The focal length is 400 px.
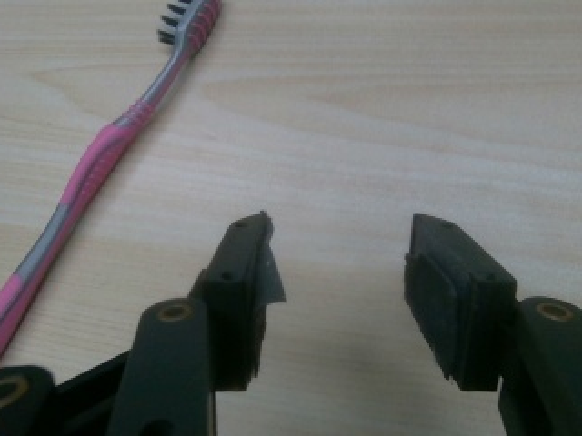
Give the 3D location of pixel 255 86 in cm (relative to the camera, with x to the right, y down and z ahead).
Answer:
(-1.4, -5.1, 15.3)

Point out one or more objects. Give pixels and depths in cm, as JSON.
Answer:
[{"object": "toothbrush", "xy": [91, 182], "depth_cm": 15.7}]

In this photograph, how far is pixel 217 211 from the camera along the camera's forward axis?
0.148m

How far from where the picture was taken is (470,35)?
0.137 metres

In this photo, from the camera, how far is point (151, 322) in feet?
0.220

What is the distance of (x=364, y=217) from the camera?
0.136 meters

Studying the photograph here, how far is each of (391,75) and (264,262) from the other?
9.2 centimetres

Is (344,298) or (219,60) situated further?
(219,60)

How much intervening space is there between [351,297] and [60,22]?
0.576 feet

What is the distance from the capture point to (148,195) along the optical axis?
0.155 m

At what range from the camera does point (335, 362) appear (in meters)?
0.130

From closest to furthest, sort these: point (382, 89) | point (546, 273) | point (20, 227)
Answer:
point (546, 273) → point (382, 89) → point (20, 227)

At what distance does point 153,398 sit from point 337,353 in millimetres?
88

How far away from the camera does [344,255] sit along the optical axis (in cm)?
13.5

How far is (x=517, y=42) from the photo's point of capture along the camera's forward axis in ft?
0.436

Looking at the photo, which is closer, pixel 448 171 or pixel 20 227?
pixel 448 171

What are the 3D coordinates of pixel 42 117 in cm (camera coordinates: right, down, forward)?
(-10.7, -4.4, 17.2)

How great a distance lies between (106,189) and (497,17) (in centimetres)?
16.0
